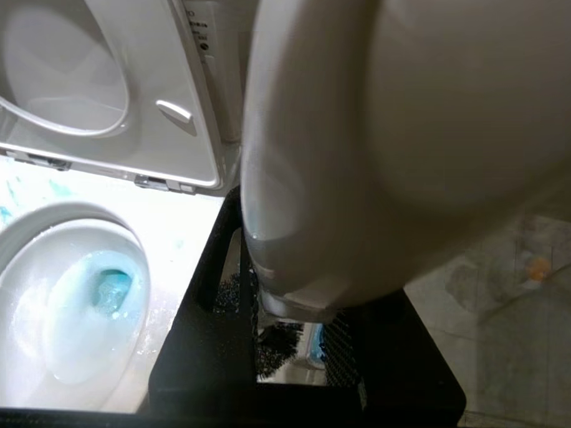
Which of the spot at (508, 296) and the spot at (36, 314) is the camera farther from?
spot at (508, 296)
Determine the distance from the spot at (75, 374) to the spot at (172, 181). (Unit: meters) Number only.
0.377
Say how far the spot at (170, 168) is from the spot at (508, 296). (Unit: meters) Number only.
0.860
